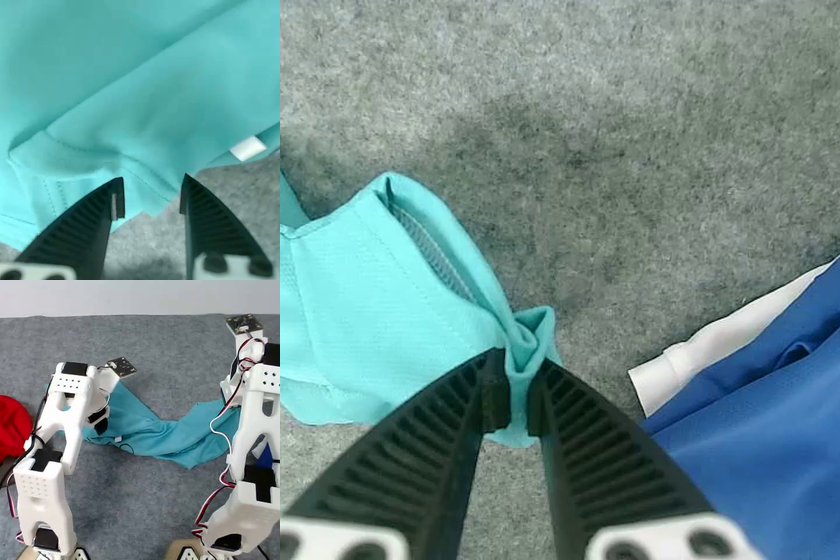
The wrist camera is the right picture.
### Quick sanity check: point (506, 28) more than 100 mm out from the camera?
Yes

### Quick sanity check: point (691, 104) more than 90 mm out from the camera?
Yes

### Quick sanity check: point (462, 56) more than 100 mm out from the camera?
Yes

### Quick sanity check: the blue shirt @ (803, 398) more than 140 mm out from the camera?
Yes

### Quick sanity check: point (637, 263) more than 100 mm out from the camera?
Yes

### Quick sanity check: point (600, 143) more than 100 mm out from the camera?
Yes

